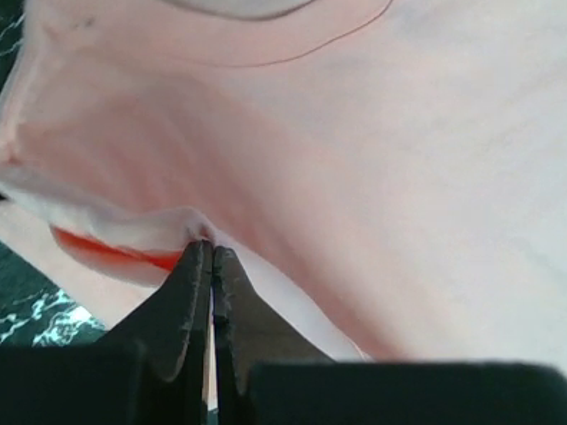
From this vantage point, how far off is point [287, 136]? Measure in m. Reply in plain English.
About 0.256m.

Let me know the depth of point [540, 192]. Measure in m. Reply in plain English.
About 0.351m from the camera.

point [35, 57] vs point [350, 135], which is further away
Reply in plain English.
point [350, 135]

